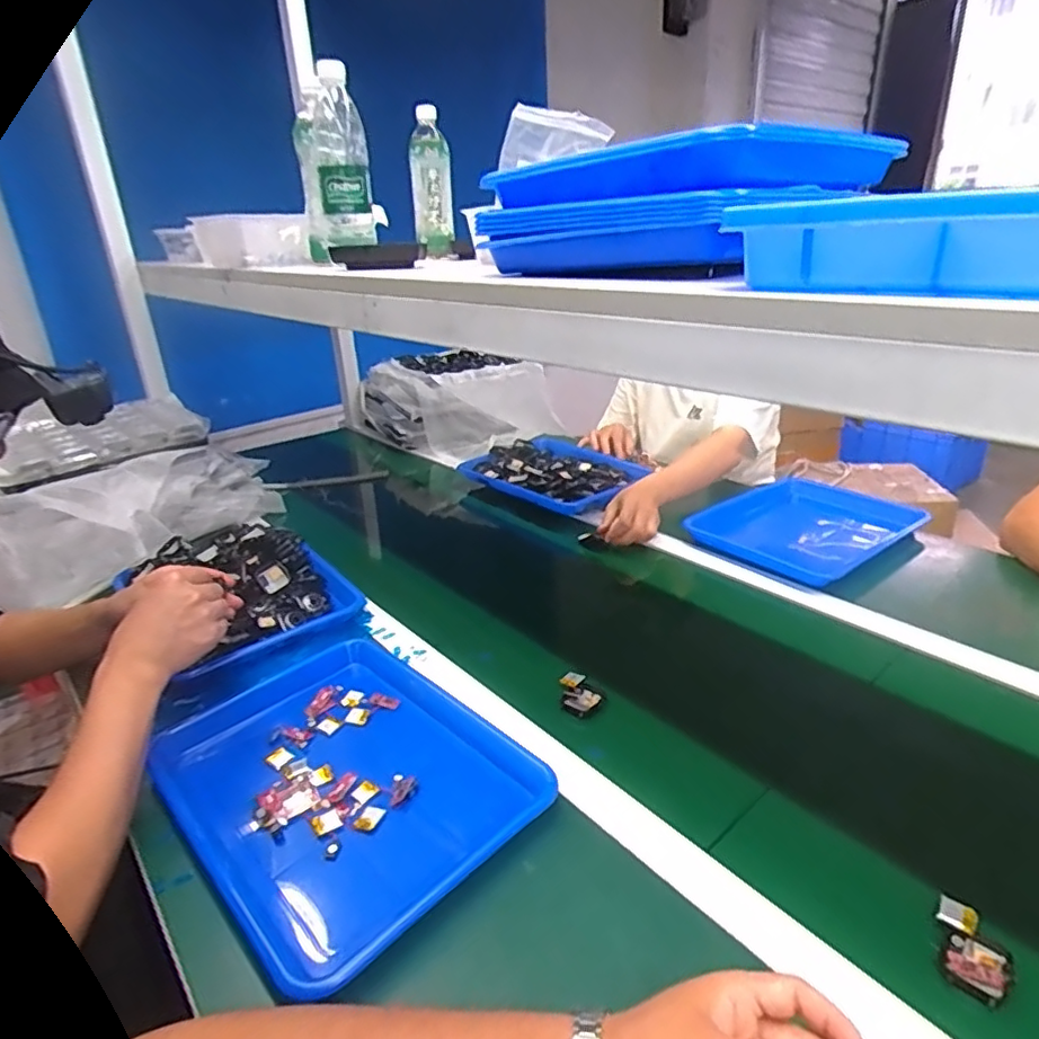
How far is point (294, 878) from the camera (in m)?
0.576
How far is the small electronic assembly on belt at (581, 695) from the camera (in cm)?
68.7
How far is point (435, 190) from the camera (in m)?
1.022
